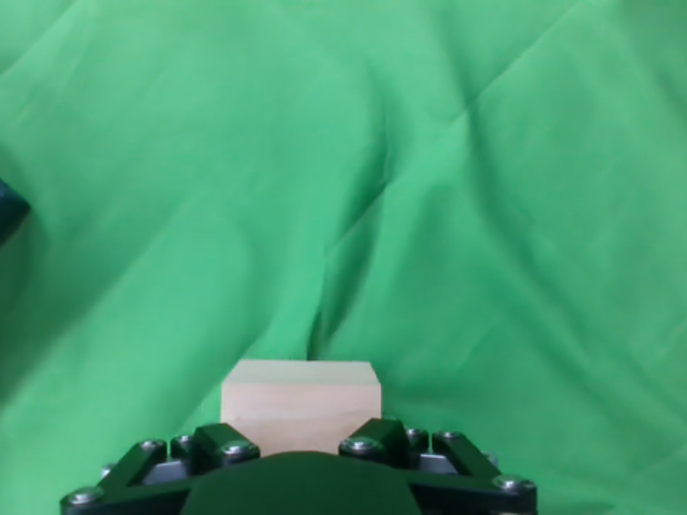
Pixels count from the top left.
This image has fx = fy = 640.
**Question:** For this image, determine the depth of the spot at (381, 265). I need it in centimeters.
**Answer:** 31.3 cm.

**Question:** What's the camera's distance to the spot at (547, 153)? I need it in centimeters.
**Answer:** 32.7 cm.

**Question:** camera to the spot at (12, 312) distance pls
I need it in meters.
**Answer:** 0.296 m.

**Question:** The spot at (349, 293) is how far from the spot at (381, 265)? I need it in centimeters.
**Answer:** 2.1 cm.

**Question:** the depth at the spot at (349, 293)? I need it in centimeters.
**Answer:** 31.0 cm.

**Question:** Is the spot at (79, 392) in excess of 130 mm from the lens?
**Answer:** Yes.

